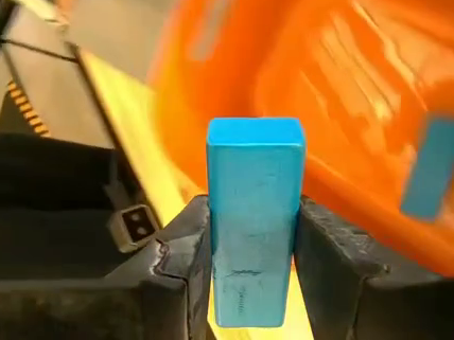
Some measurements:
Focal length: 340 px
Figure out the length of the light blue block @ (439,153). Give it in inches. 3.1
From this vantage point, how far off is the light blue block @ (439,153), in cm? 25.1
